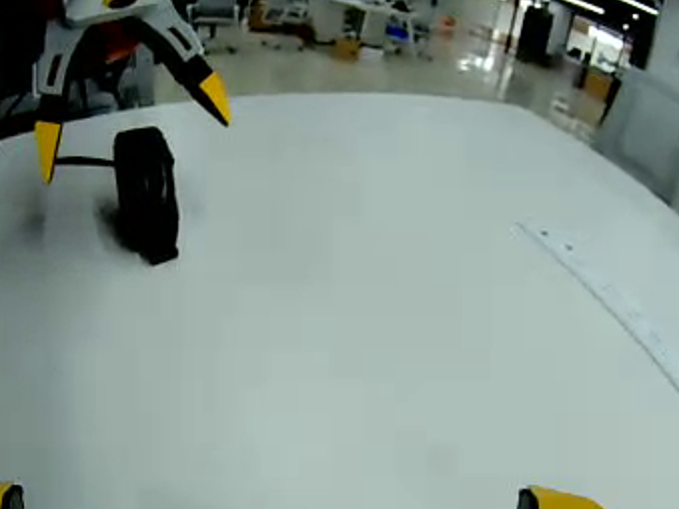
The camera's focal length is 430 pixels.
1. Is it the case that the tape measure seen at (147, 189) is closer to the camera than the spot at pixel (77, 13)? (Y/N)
N
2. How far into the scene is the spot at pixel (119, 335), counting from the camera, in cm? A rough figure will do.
25 cm
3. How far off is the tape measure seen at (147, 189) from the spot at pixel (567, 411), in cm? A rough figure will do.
36 cm
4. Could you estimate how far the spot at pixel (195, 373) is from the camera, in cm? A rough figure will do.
24 cm
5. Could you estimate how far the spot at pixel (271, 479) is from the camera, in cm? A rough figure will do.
20 cm
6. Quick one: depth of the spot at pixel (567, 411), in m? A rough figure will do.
0.27 m
